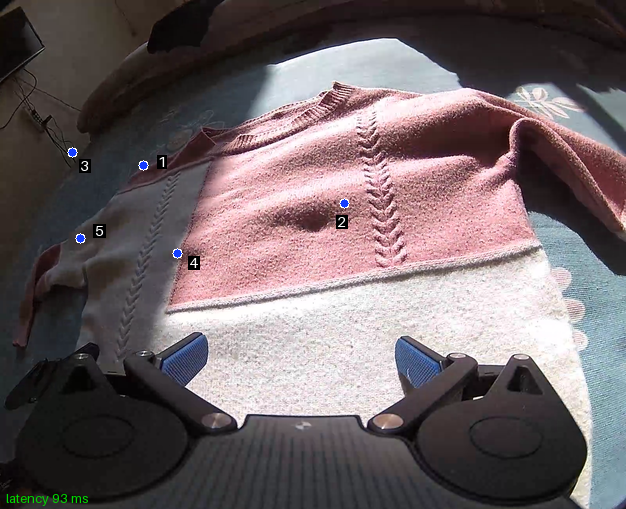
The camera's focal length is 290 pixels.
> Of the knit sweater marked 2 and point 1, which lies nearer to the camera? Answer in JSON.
{"value": "knit sweater marked 2"}
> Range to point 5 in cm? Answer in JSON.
{"value_cm": 35.7}
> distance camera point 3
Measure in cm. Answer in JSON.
{"value_cm": 115.9}
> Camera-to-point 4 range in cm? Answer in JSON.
{"value_cm": 25.1}
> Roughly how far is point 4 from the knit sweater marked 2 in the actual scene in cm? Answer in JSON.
{"value_cm": 15.5}
